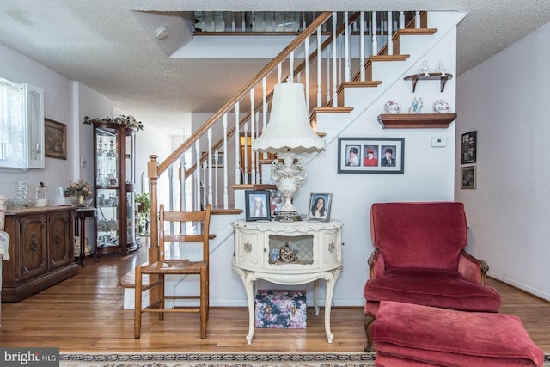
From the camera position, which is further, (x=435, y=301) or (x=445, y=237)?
(x=445, y=237)

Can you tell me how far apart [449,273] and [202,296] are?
1.77 metres

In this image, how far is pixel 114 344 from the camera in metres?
2.50

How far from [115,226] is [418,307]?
17.1 ft

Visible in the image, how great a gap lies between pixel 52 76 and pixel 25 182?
5.48ft

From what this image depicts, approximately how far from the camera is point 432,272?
8.39ft

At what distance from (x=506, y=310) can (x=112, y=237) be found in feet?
17.8

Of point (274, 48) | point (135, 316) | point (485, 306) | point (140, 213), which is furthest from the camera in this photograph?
point (140, 213)

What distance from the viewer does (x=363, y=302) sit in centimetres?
324

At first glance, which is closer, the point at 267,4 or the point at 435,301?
the point at 435,301

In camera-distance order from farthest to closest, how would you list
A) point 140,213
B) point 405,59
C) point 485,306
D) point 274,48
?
point 140,213
point 274,48
point 405,59
point 485,306

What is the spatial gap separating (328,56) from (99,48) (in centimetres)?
257

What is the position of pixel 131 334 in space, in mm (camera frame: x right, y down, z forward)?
(-1066, 1127, 2664)

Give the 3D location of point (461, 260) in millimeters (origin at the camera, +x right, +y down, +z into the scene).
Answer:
(1371, 567, 2623)

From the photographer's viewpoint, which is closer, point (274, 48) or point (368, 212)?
point (368, 212)

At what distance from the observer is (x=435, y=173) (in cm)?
323

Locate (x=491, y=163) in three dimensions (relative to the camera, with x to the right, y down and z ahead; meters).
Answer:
(2.63, -0.24, 4.34)

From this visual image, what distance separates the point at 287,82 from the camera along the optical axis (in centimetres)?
264

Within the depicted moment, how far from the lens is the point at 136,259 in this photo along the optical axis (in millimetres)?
5484

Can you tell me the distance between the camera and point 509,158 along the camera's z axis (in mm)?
4039

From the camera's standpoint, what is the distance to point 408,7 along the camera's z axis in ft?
10.0

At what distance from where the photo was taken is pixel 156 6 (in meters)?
3.04

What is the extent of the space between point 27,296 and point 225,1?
3.41m
